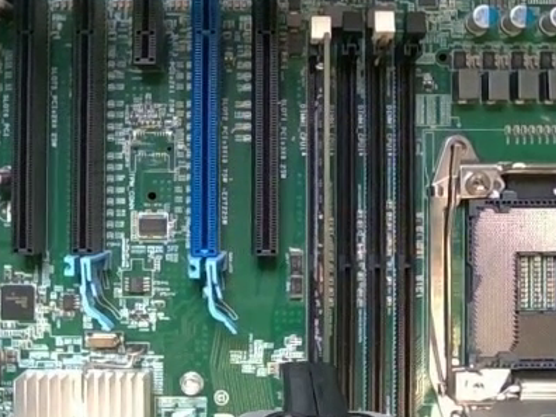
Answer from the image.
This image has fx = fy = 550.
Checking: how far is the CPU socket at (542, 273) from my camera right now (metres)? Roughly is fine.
about 0.20 m

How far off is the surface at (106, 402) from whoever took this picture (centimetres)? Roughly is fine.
about 19 cm

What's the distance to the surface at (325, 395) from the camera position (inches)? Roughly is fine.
about 5 in

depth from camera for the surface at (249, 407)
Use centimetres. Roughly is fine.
about 20 cm

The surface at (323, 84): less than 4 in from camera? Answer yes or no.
no

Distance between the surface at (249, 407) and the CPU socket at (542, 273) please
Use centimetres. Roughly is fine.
about 11 cm

